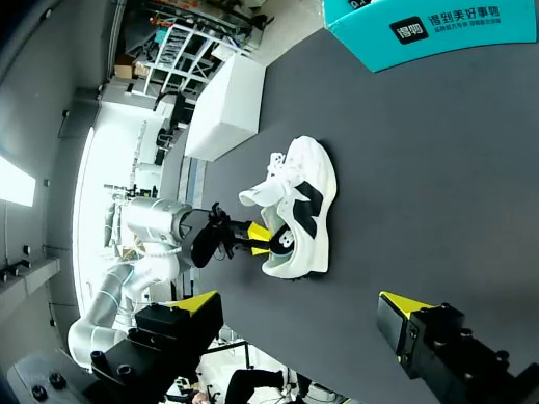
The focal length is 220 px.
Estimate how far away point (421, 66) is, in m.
0.293
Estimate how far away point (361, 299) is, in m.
0.362
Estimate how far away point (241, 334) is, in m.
0.650
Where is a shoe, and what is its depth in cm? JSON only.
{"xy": [296, 194], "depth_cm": 39.2}
